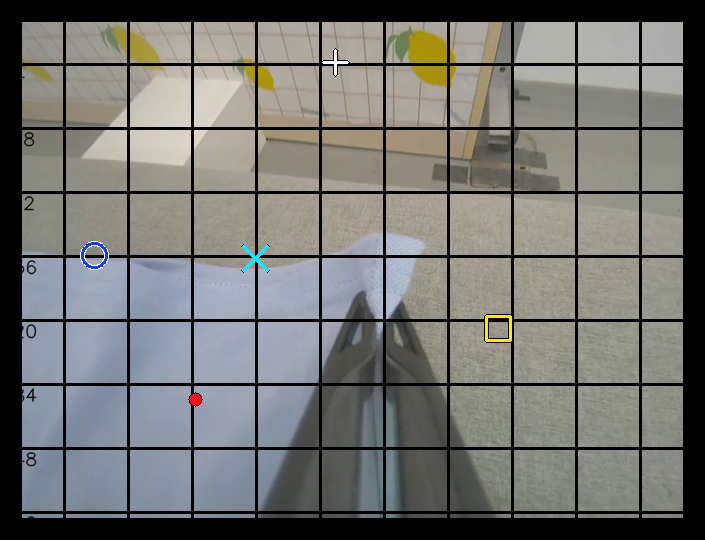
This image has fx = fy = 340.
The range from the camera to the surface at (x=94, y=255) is 19.9 centimeters.
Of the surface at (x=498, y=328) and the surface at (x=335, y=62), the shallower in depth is the surface at (x=498, y=328).
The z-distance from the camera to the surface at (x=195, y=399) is 14.6 centimeters.
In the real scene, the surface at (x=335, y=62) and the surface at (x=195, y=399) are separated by 64.0 centimeters, point to point.
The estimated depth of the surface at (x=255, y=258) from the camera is 19.1 centimeters.
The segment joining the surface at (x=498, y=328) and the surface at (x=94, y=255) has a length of 22.7 centimeters.
